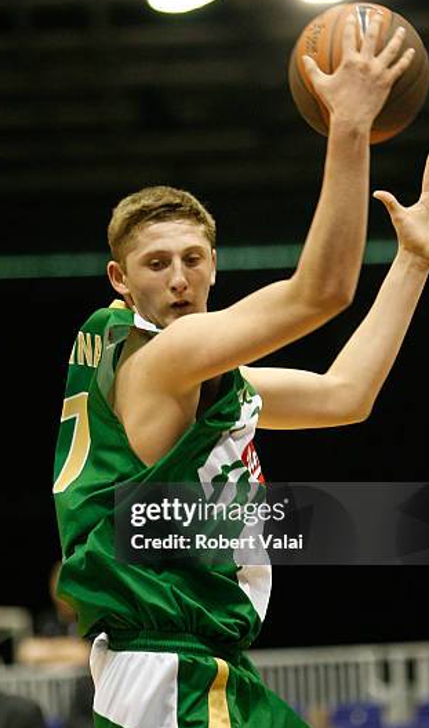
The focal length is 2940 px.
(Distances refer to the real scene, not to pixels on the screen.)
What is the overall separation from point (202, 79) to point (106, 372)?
16.3 m

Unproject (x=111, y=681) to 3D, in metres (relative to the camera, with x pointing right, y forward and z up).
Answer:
(-0.22, 6.13, -0.66)

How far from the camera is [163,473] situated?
608 cm

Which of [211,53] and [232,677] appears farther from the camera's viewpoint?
[211,53]

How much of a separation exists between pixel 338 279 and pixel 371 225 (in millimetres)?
17532

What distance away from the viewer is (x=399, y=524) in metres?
14.4

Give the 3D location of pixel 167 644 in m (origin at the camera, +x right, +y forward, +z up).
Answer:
(-0.10, 6.06, -0.58)

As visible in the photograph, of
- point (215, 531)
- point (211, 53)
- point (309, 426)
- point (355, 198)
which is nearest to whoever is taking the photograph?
point (355, 198)

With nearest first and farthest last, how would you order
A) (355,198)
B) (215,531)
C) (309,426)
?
(355,198), (215,531), (309,426)

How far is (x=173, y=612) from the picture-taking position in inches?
235

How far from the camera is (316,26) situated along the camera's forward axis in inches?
252

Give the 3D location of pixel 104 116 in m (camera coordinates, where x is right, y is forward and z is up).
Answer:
(-0.88, 23.47, 1.97)

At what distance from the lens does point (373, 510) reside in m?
14.6

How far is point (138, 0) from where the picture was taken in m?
20.1

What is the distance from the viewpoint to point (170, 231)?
6.46 metres

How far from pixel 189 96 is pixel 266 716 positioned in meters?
17.0

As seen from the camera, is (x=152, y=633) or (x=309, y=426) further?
(x=309, y=426)

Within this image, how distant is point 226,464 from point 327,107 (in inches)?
43.8

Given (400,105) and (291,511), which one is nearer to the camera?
(400,105)

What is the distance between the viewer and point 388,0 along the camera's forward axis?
20174 millimetres

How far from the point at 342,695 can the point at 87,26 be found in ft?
16.5

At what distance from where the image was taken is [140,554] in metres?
6.12

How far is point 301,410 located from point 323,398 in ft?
0.26
